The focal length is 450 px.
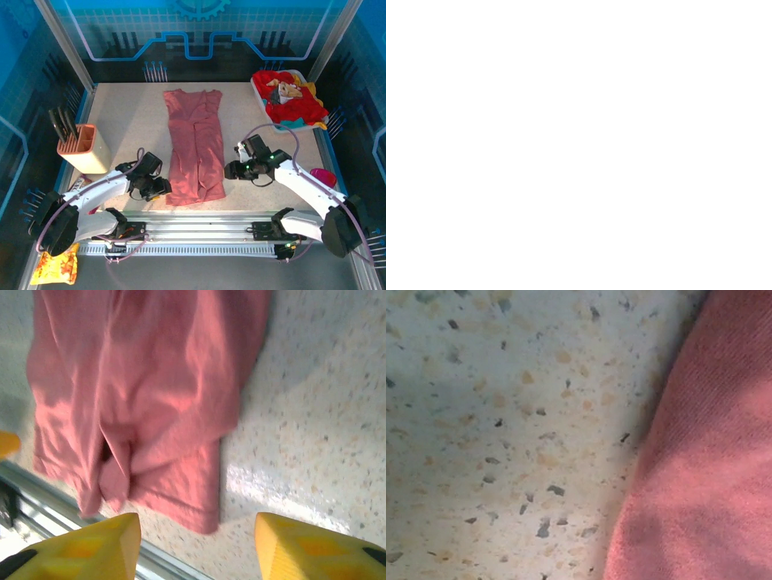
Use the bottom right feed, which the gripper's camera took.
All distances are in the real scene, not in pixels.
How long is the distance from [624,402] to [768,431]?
1.22 inches

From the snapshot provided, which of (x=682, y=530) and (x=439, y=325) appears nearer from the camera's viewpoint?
(x=439, y=325)

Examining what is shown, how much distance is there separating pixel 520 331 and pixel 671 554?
2.40 inches

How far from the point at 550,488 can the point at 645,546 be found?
1.02 inches

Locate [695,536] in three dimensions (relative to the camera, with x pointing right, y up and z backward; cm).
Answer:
(2.8, -2.4, -10.3)

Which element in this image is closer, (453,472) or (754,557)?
(453,472)

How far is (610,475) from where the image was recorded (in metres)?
0.101

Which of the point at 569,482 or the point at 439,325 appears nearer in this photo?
the point at 439,325

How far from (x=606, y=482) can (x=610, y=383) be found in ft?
0.077

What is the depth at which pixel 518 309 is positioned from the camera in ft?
0.265

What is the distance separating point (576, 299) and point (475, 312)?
0.059 ft

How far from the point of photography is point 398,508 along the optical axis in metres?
0.090

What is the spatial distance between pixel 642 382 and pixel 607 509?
3.2cm

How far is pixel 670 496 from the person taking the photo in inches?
3.83

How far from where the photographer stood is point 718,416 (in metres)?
0.088

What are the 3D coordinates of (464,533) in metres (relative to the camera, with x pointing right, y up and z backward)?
(-0.025, -0.021, -0.097)

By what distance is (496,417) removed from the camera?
8.8 centimetres

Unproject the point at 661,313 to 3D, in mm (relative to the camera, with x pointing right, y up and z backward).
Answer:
(16, 24, -89)

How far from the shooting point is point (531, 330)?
0.272 feet

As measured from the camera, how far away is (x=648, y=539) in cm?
10.1

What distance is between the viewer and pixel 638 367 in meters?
0.092
